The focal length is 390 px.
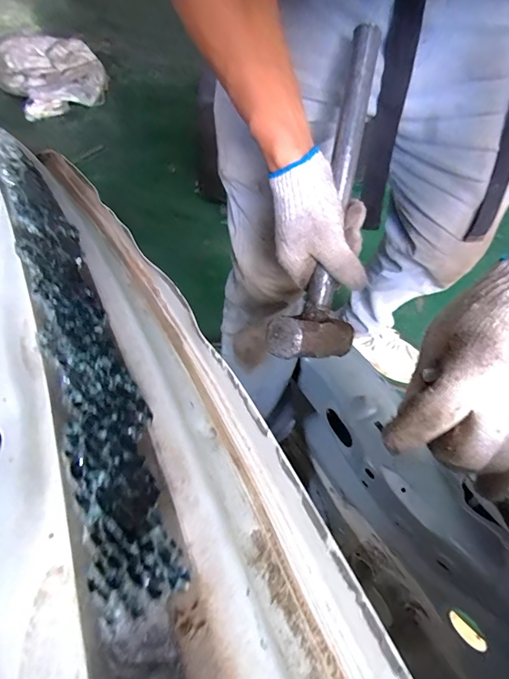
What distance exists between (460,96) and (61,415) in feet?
1.798

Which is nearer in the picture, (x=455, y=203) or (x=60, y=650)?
(x=60, y=650)

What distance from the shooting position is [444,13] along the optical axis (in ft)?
1.333

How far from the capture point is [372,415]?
531mm

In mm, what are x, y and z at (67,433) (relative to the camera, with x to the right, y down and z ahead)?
(-37, 19, 79)

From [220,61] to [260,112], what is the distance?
5.6 centimetres

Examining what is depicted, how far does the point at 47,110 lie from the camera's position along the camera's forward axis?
2028 mm

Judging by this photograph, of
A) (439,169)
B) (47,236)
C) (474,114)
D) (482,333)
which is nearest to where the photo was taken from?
(47,236)

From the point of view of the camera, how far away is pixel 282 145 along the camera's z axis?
34.8 cm

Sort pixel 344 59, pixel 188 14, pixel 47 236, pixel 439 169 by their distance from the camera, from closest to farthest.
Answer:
pixel 47 236, pixel 188 14, pixel 344 59, pixel 439 169

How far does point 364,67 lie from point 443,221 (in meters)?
0.274

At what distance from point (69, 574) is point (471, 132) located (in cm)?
58.3

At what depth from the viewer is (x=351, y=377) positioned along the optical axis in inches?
23.04

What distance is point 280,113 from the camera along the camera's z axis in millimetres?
348

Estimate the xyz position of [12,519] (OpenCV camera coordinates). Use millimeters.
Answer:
(-50, 37, 81)

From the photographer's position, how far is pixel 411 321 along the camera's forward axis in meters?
1.076

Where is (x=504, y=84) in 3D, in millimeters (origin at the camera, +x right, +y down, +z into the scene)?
(285, -291, 449)

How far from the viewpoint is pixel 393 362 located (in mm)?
961

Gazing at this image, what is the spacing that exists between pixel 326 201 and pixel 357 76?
0.131 metres

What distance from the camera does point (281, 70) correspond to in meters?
0.347

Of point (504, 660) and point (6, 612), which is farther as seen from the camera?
point (504, 660)

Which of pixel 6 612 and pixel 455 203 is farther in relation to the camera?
pixel 455 203

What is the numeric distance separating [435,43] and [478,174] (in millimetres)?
170
